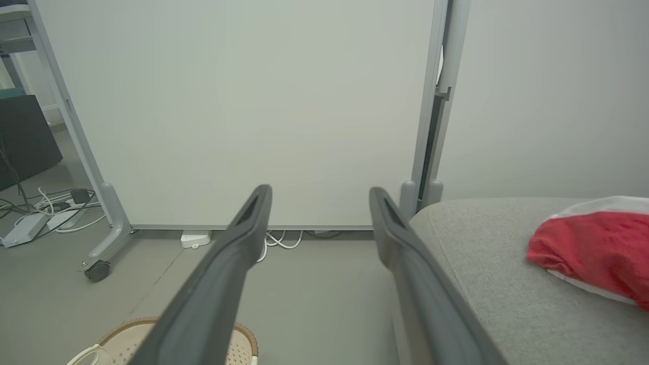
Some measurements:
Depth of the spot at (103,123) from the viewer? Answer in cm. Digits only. 69.3
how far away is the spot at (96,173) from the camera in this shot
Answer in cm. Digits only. 77.3
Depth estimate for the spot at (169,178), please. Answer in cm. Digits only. 76.6
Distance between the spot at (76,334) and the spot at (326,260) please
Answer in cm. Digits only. 67.7
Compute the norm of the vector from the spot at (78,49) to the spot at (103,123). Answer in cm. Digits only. 19.5
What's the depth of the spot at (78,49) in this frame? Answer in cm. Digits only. 60.5
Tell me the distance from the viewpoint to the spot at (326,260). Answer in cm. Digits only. 78.9
